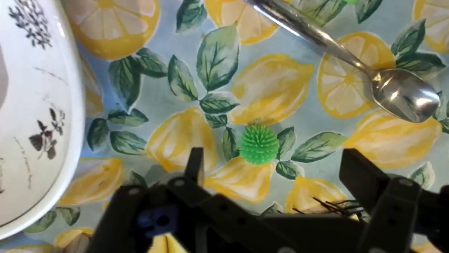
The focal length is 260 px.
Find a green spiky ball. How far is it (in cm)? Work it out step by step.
Pixel: (259, 142)
Edges: (252, 164), (265, 126)
Apparent span = √((265 − 252)² + (164 − 126)²) = 40 px
True span ≈ 3.9 cm
Distance from the camera = focal length × true span ÷ apparent span = 260 × 3.9 ÷ 40 = 25.4 cm
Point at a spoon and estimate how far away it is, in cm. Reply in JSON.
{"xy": [404, 95], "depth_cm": 22.8}
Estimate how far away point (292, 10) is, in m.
0.208
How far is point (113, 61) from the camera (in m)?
0.217
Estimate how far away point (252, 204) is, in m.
0.298
